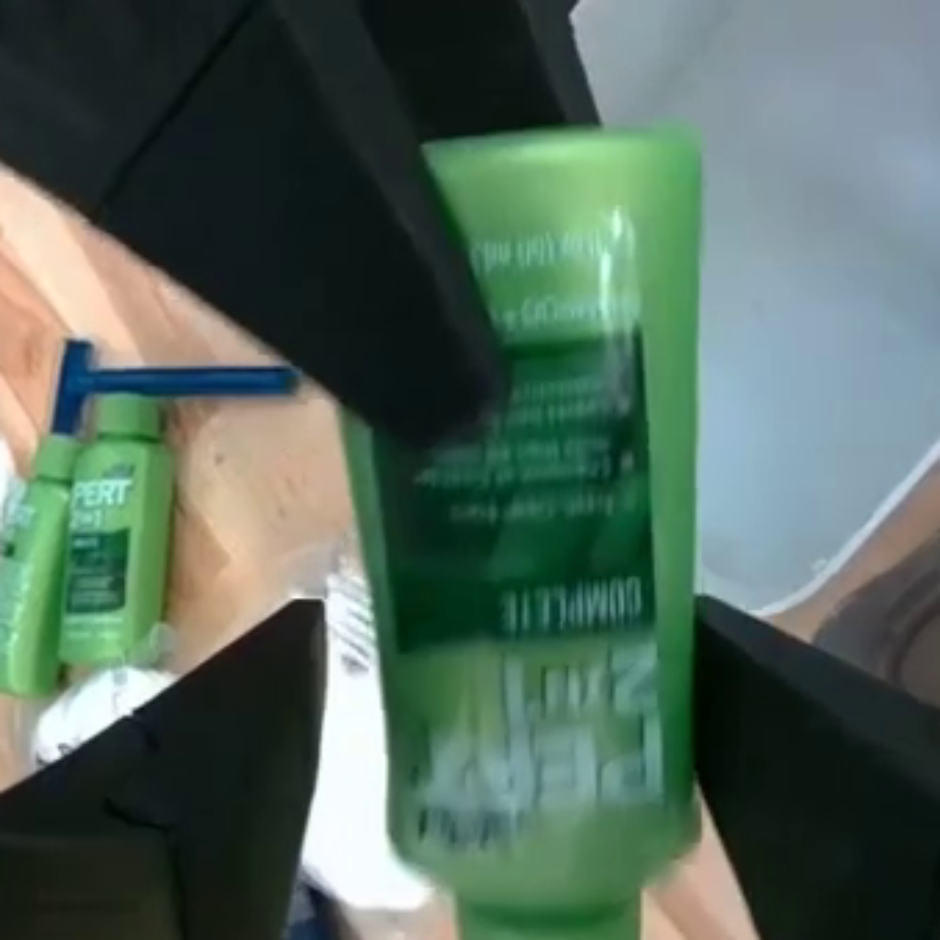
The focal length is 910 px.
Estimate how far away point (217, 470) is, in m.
0.33
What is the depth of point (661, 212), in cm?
7.7
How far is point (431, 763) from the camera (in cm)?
8.9
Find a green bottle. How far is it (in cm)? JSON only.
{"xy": [117, 544], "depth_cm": 31.6}
